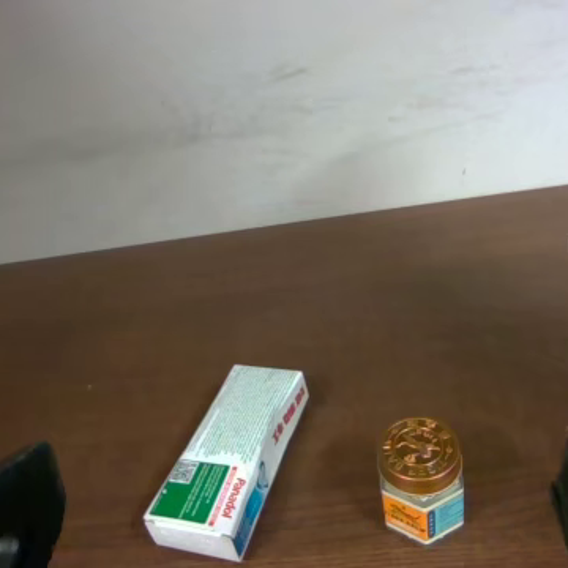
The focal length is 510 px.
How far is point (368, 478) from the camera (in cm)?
29.1
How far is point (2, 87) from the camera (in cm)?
56.0
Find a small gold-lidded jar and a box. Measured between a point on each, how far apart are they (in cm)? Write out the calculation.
Small gold-lidded jar: pixel (418, 448), depth ~ 24.1 cm
Box: pixel (202, 515), depth ~ 25.1 cm
Gap across the image ~ 11.0 cm
Depth gap = 25.1 - 24.1 = 1.0 cm
Total distance = sqrt(gap across the image**2 + depth gap**2) = sqrt(11.0**2 + 1.0**2) = 11.0 cm
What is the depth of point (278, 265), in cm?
53.5
